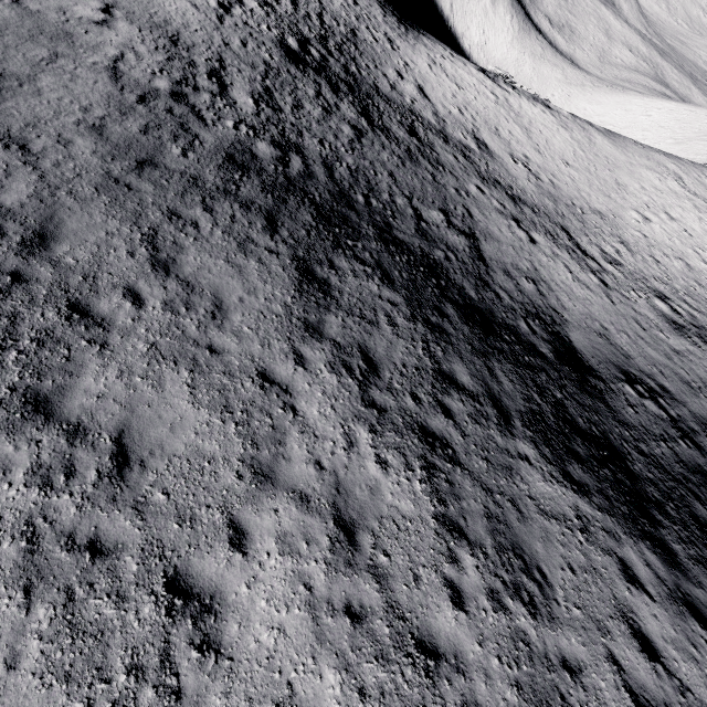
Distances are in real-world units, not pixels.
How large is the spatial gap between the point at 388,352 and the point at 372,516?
14.7 ft

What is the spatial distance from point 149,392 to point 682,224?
38.9m

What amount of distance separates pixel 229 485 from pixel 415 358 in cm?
604

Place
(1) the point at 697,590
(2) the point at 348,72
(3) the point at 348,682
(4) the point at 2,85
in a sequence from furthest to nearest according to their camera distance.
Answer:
(2) the point at 348,72
(4) the point at 2,85
(1) the point at 697,590
(3) the point at 348,682

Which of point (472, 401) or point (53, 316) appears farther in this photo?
point (472, 401)

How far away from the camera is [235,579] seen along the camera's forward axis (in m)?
5.72

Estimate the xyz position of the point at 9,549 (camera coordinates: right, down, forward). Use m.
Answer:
(-4.88, 2.78, 5.02)

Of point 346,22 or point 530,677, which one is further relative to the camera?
point 346,22

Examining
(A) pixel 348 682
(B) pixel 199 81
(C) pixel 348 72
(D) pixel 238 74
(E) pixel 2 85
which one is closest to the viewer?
(A) pixel 348 682

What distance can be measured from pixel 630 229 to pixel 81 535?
34.6 metres

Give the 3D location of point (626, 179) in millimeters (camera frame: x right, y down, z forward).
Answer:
(23819, -15158, 30797)

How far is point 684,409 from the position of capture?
1376 centimetres

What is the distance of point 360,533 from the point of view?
6.75 m

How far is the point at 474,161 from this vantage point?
2409 centimetres

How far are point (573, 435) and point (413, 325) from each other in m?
5.80

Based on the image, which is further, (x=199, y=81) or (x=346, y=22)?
(x=346, y=22)

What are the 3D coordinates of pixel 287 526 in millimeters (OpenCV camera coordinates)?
(-1196, 3146, 6434)

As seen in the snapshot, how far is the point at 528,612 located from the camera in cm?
678

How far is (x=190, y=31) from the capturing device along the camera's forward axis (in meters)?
16.8

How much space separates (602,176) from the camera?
30.1 metres

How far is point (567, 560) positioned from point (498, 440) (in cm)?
290

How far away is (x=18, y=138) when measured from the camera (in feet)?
30.8

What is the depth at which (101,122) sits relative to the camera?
36.3 ft
